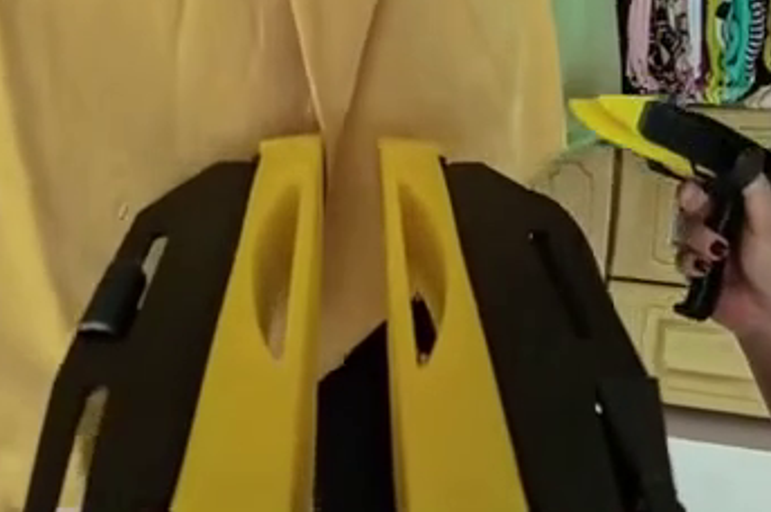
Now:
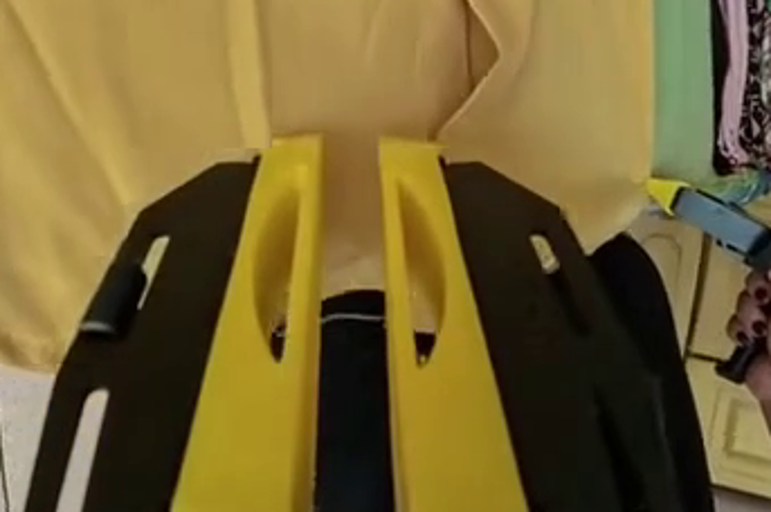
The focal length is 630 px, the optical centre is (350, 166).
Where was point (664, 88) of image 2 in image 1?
[568, 24]
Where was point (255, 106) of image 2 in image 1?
[4, 144]
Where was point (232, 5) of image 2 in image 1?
out of view
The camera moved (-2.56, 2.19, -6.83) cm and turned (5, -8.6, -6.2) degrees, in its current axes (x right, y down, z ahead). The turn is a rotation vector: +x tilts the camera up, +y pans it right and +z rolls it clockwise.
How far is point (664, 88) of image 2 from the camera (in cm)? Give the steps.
In image 1: (568, 24)
Lens distortion: too large to triangulate
Depth ≈ 61.4 cm
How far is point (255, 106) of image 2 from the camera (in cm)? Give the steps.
In image 1: (4, 144)
Lens distortion: too large to triangulate
Depth ≈ 20.6 cm
